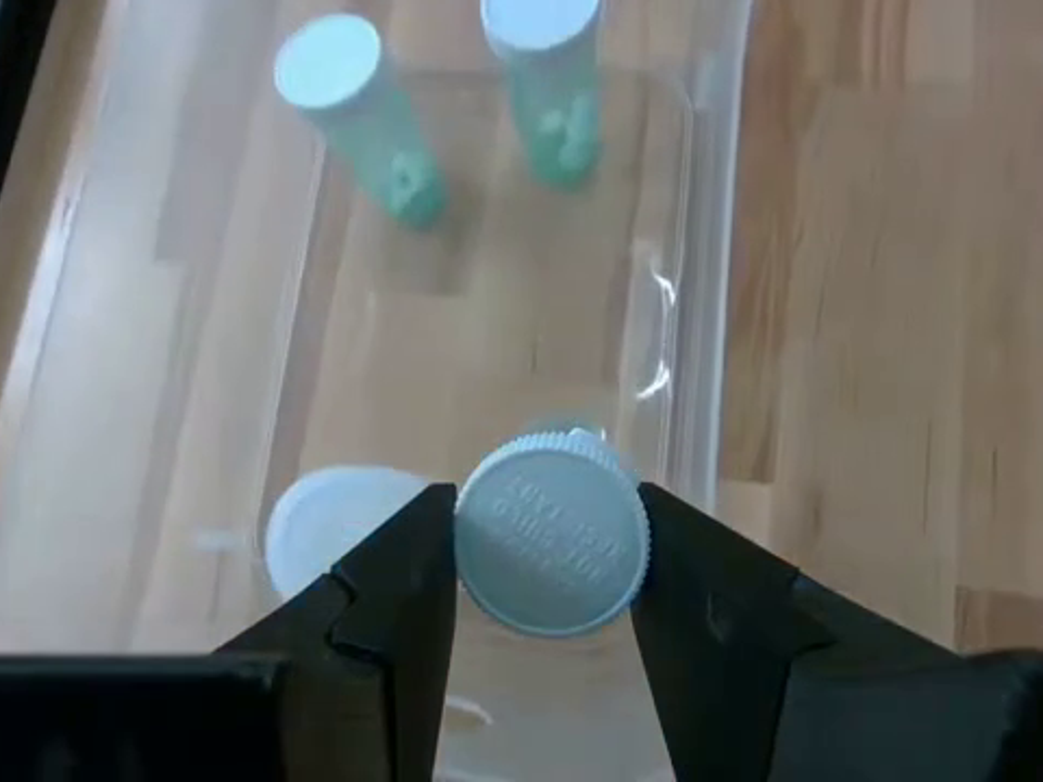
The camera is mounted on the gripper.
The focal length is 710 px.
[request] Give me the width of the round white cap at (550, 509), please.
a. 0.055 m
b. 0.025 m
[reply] b. 0.025 m
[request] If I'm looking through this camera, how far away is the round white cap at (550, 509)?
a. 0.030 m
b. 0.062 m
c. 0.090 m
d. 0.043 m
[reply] c. 0.090 m
